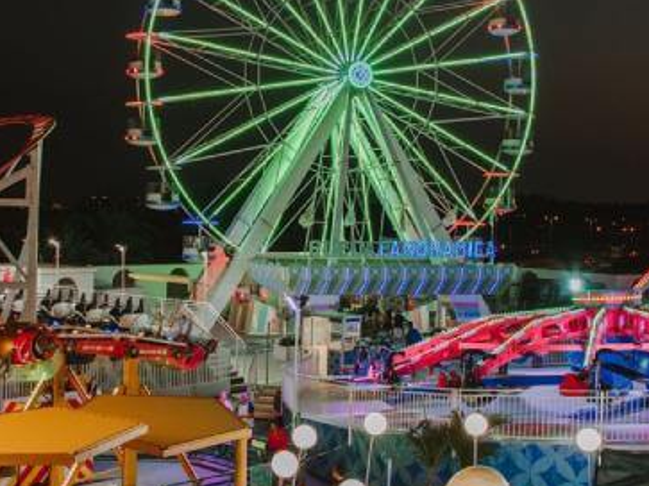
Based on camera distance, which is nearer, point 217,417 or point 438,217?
point 217,417

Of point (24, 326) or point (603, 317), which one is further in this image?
point (603, 317)

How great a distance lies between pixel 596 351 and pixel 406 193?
1299 cm

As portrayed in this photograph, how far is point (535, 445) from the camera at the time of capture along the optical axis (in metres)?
13.9

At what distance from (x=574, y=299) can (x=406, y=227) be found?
40.7 feet

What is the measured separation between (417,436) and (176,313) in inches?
489

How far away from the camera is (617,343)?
17.3 metres

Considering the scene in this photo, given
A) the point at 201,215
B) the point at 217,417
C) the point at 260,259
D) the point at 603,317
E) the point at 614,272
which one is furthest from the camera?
the point at 614,272

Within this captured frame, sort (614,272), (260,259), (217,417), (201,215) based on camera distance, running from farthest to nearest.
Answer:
(614,272)
(260,259)
(201,215)
(217,417)

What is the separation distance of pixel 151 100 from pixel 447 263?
973 cm

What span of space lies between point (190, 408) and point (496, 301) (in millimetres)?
24854

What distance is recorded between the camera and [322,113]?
2686cm

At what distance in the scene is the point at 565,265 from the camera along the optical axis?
53143 millimetres

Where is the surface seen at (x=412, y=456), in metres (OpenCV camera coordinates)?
(1.20, 3.03, 14.45)

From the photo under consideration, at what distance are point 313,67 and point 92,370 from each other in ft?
35.3

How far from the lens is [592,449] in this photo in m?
11.7

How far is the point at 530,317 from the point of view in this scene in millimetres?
17688

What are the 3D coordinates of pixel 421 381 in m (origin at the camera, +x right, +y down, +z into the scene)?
(1.64, 2.43, 17.90)

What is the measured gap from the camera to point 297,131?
27389 mm

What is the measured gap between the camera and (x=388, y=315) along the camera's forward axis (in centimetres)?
2849

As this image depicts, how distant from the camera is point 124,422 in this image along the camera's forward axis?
33.7 feet

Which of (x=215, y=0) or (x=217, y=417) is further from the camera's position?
(x=215, y=0)

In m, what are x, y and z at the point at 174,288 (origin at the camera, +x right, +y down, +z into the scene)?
(-5.52, 1.67, 36.04)
